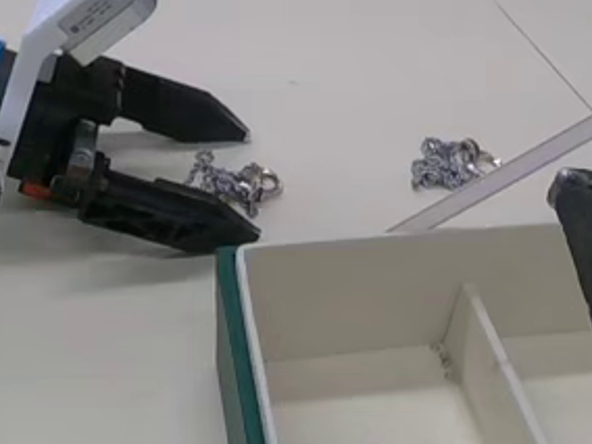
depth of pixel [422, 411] 30.1 cm.
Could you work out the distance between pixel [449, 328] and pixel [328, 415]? 5.4 cm.
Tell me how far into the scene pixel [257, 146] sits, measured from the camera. 41.1 cm.
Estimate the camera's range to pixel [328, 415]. 29.7 cm.
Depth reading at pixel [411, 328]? 30.9 cm.
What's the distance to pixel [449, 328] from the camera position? 30.9 cm.
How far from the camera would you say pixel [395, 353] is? 31.4 cm.
